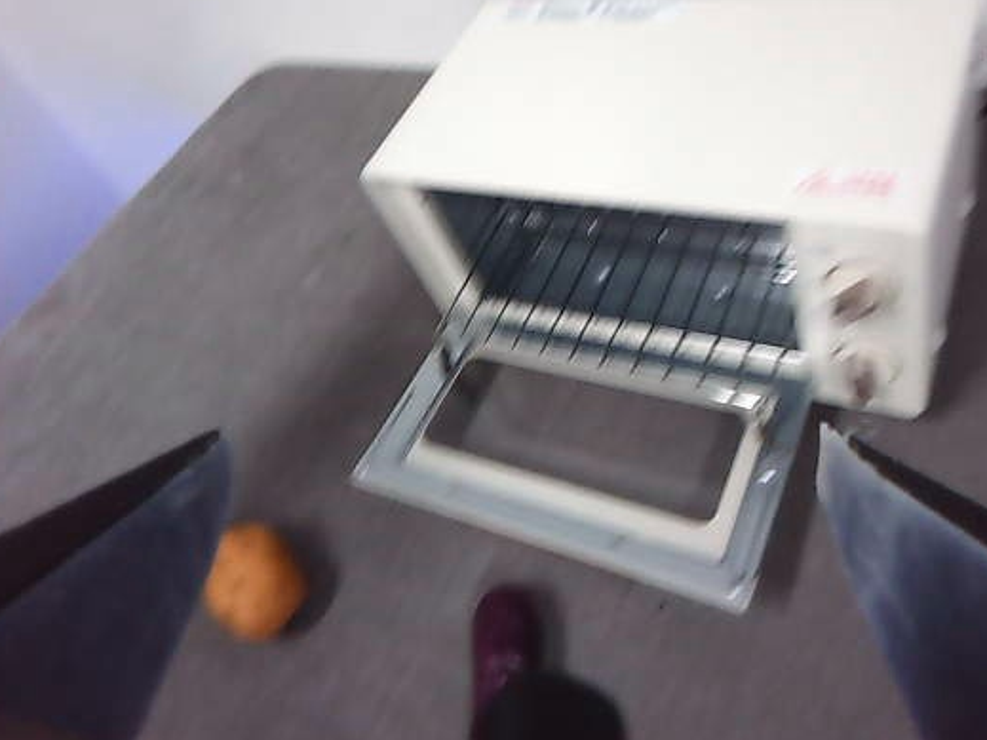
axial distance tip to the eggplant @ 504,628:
29.5 centimeters
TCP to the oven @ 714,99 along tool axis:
41.6 centimeters
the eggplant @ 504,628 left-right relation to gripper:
left
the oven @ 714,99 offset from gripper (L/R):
right by 10.9 centimeters
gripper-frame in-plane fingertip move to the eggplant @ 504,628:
left by 1.9 centimeters, down by 31.0 centimeters
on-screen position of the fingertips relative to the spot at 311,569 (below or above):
above
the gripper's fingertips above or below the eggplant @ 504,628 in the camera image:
above
